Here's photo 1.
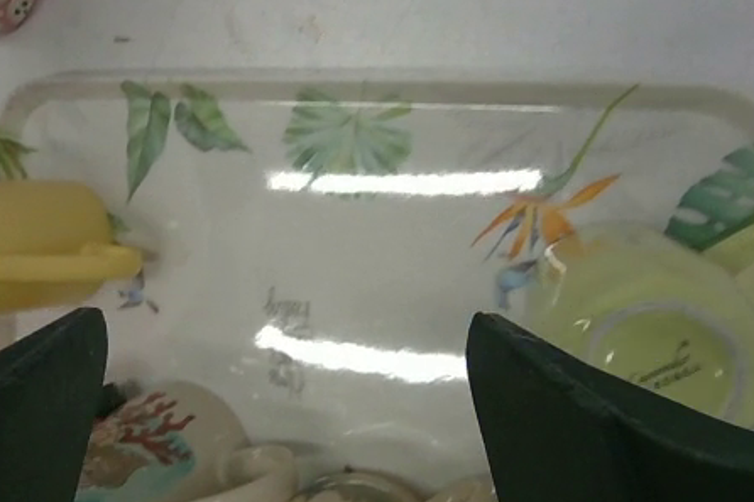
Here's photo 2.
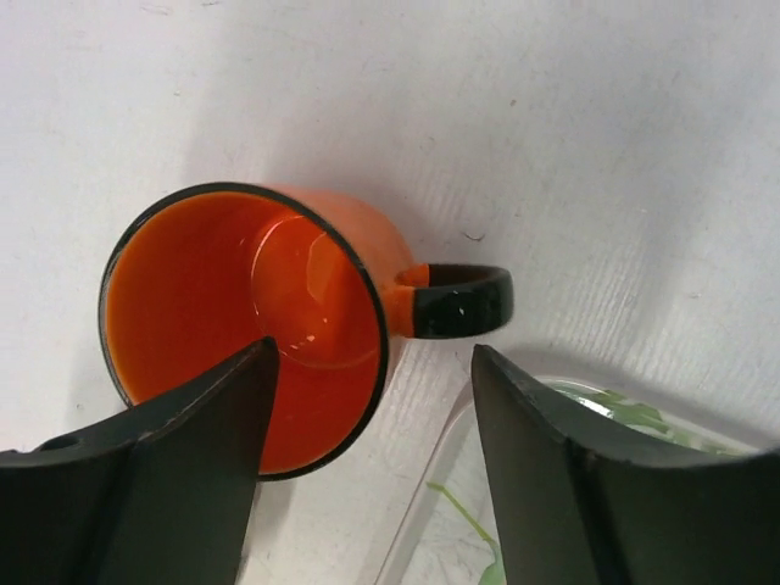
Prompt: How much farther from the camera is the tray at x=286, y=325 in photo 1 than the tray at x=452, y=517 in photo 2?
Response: 155 millimetres

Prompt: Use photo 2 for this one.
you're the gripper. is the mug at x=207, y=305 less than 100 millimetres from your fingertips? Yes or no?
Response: yes

